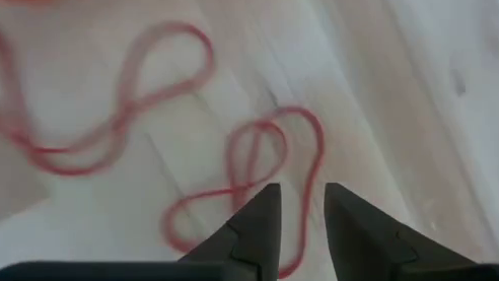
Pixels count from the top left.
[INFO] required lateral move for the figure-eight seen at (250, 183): Left
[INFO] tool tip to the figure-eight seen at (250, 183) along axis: 33 millimeters
